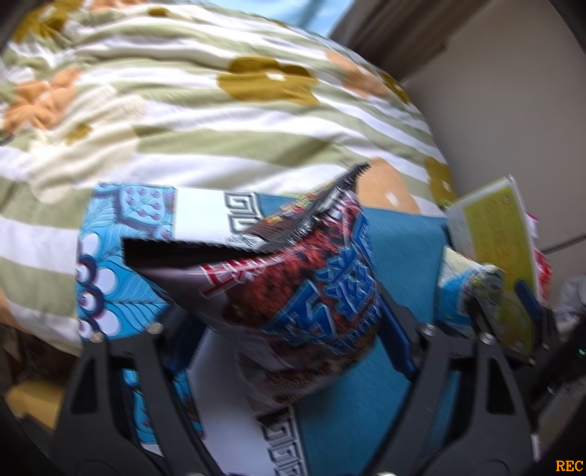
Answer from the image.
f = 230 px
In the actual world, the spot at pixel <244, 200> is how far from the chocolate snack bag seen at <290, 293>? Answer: 11.7 centimeters
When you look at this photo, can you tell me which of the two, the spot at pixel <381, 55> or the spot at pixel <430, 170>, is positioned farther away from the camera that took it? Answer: the spot at pixel <381, 55>
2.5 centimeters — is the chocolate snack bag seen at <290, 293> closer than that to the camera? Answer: no
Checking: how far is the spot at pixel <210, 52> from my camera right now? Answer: 41.5 centimeters
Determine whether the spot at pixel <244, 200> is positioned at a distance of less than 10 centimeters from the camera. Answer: no
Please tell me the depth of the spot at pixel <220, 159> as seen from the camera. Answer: 34.0 centimeters
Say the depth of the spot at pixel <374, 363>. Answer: 15.4 centimeters
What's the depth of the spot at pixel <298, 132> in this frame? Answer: 42.8 centimeters
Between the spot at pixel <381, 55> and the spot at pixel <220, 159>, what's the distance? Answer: 128.2 centimeters
